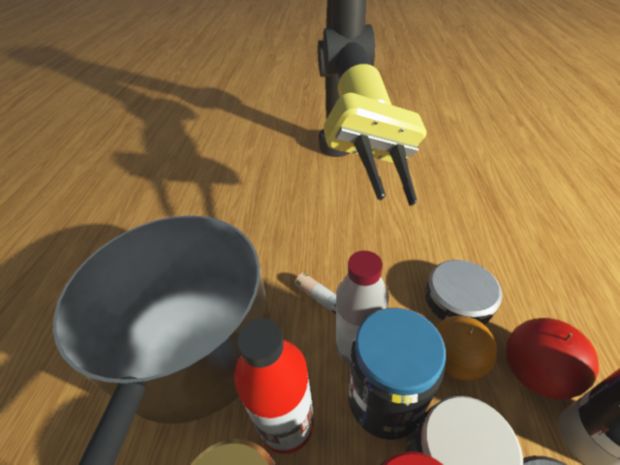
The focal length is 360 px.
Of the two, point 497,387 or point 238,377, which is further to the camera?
point 497,387

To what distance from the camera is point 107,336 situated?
0.42 m

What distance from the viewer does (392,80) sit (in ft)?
3.06

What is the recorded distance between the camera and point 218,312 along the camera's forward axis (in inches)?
18.11

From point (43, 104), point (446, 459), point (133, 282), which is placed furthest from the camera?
point (43, 104)

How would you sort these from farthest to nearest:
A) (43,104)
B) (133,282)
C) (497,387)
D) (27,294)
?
(43,104) > (27,294) > (133,282) > (497,387)

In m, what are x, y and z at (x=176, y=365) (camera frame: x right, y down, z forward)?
(-0.155, 0.155, 0.412)

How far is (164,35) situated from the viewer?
131.8 centimetres

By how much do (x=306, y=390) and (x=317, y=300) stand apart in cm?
17.7

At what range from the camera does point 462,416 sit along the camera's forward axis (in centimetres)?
27.5

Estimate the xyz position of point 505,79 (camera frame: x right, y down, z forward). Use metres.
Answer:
(0.496, -0.387, 0.902)

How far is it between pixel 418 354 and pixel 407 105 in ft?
2.28

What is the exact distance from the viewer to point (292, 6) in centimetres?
150.7

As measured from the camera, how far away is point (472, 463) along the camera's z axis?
253mm

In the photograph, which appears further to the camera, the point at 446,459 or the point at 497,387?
the point at 497,387

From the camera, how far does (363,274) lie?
30.2cm

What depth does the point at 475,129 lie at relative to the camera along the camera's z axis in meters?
0.74

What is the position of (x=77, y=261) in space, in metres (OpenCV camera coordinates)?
(-0.356, 0.044, 0.542)

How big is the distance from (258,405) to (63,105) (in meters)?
1.03

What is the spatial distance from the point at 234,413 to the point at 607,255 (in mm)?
534

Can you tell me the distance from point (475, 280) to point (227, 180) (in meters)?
0.45

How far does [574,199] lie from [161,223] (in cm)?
63.1
